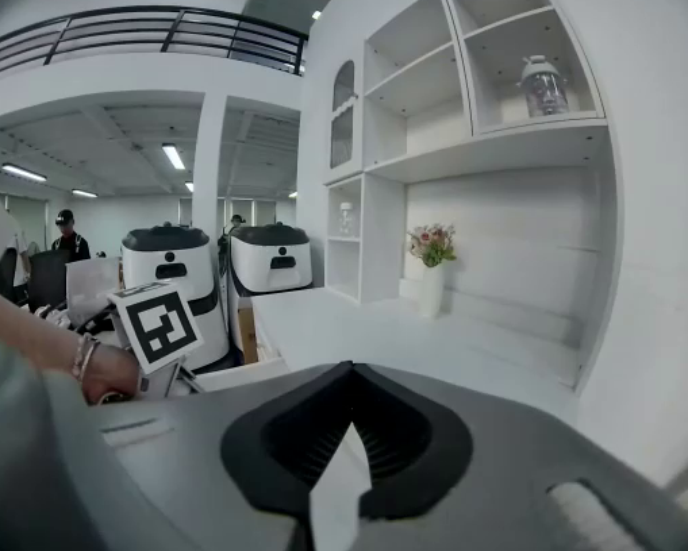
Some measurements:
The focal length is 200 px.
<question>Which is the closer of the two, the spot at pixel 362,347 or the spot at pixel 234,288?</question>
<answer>the spot at pixel 362,347</answer>
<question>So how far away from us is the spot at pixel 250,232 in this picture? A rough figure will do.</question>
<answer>about 1178 mm</answer>
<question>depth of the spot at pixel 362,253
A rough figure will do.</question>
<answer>about 732 mm</answer>
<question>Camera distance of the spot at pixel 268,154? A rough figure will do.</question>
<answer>about 3223 mm</answer>
